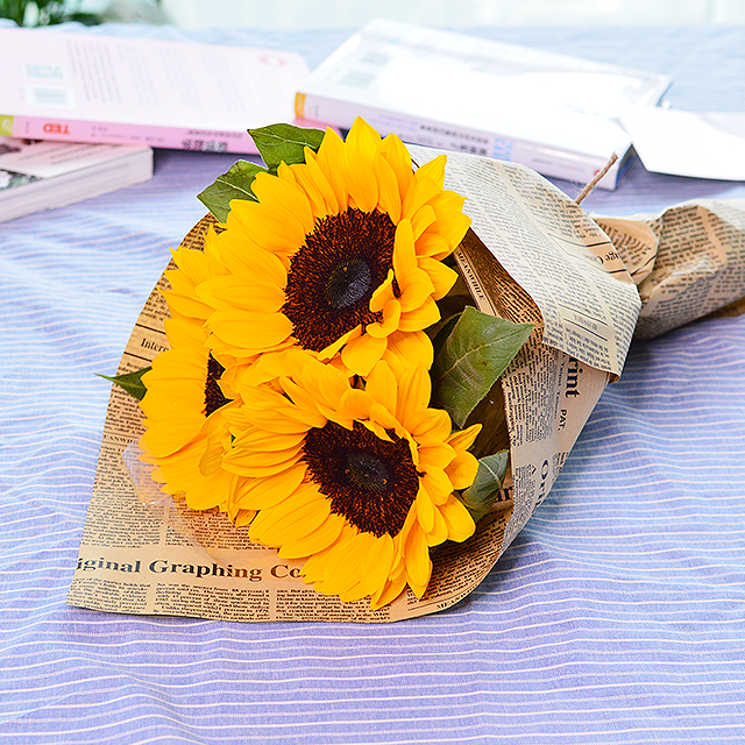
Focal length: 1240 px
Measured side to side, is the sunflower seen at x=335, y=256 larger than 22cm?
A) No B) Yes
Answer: A) No
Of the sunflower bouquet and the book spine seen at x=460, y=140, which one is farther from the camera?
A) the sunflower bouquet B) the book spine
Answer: B) the book spine
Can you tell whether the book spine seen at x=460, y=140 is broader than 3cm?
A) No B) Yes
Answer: A) No
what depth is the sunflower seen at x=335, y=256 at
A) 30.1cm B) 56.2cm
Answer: B) 56.2cm
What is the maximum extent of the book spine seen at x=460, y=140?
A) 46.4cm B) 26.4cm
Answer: B) 26.4cm
